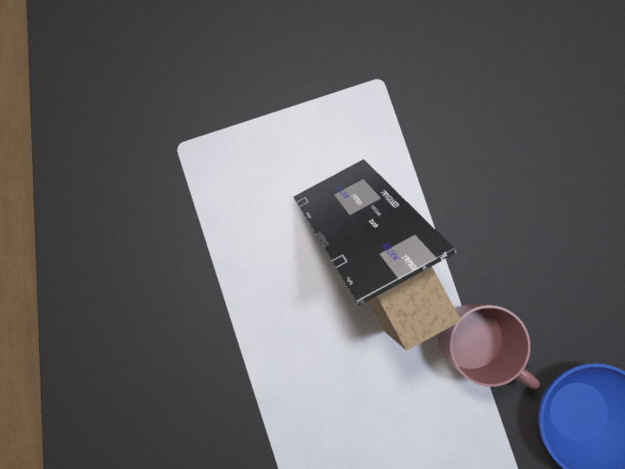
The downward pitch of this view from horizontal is 86°.
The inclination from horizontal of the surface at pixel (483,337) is 0°.
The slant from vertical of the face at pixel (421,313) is 90°.
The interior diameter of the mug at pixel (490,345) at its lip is 7.0 centimeters.
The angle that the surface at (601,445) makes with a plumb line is 41°.
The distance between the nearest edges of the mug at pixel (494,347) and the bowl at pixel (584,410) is 1.1 centimeters.
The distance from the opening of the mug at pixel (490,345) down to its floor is 6.4 centimeters.
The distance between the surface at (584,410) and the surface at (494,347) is 11.2 centimeters.
